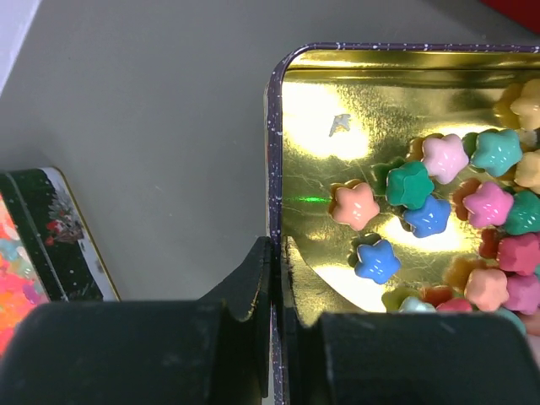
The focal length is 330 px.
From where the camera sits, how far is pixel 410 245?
7.69 inches

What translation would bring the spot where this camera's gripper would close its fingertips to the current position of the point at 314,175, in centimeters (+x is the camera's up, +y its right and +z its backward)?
(3.4, 2.1, -3.5)

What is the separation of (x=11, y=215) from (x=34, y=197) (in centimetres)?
2.3

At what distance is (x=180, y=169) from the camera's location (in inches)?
10.08

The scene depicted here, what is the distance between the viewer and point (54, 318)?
34mm

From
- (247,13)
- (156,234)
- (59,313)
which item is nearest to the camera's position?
(59,313)

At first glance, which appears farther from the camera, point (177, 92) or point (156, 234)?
point (156, 234)

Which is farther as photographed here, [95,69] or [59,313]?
[95,69]

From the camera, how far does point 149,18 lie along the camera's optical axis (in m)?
0.241

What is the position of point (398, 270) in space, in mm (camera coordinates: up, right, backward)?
(-41, 75, -198)

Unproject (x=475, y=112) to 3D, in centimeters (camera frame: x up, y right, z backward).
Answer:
(4.9, 11.0, -17.8)

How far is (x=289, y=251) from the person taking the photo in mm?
123

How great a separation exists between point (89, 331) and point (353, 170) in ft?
0.549

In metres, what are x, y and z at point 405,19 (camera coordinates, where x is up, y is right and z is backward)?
(0.111, 0.079, -0.198)

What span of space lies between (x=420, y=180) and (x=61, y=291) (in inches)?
10.44

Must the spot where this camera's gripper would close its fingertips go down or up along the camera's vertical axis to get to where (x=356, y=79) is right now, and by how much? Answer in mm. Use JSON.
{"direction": "up", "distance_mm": 83}

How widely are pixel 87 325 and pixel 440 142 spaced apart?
0.186 metres

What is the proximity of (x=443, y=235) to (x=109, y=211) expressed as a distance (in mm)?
257

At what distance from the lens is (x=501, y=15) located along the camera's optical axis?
18.5cm

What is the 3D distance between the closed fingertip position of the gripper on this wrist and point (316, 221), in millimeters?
47

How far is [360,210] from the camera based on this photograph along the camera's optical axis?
0.602ft

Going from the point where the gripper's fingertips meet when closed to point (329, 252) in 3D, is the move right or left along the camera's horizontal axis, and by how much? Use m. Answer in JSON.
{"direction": "right", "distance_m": 0.032}

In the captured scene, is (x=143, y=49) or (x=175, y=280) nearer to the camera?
(x=143, y=49)

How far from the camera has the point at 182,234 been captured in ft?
0.873

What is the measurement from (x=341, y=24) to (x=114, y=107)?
0.600 feet

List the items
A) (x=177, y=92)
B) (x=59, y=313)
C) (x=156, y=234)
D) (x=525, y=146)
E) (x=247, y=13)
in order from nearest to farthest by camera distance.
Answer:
1. (x=59, y=313)
2. (x=525, y=146)
3. (x=247, y=13)
4. (x=177, y=92)
5. (x=156, y=234)

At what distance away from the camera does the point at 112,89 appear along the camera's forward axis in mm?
259
